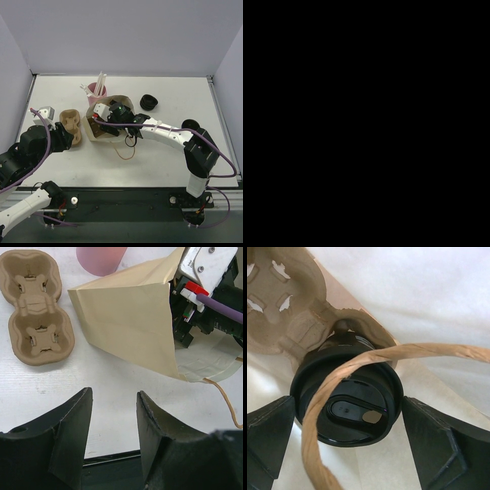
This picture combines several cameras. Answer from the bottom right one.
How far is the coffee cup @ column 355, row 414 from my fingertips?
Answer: Approximately 18 millimetres.
